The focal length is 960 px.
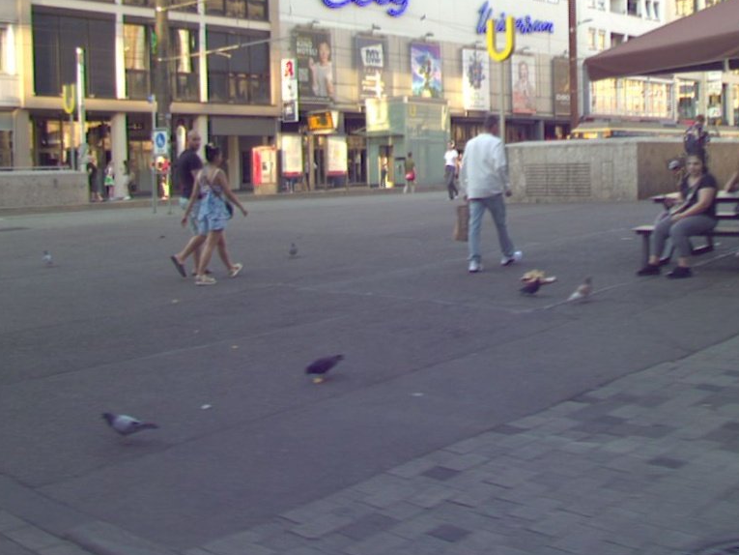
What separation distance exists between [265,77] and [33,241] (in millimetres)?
32069

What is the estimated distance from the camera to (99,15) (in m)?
42.8

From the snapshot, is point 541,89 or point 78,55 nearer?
point 78,55

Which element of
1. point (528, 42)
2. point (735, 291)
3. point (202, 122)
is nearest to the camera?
point (735, 291)

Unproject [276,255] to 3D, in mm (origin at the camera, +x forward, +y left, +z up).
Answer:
(14099, 1312, 318)

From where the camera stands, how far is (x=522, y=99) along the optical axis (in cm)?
6442

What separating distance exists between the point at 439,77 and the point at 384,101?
502cm

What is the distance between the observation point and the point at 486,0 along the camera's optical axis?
202 ft

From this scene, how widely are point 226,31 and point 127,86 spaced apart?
6159 millimetres

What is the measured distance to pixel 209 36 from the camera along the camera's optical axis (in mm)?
47041

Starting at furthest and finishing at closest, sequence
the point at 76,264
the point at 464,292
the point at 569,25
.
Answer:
the point at 569,25 → the point at 76,264 → the point at 464,292

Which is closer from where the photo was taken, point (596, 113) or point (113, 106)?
point (113, 106)

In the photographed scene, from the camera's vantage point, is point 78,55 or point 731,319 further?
point 78,55

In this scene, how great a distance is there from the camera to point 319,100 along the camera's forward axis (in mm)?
51742

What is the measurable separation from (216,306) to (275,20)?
137 feet

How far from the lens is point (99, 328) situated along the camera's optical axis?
8967 mm

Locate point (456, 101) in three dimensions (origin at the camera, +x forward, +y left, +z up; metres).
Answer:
(59.95, -5.56, 10.78)

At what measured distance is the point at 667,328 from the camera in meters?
7.70

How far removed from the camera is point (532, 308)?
893cm

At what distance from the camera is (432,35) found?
5824cm

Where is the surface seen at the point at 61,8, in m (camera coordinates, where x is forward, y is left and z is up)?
(41.64, 13.18, 11.27)

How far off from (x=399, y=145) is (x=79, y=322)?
39773 mm

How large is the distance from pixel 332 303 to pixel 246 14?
1629 inches
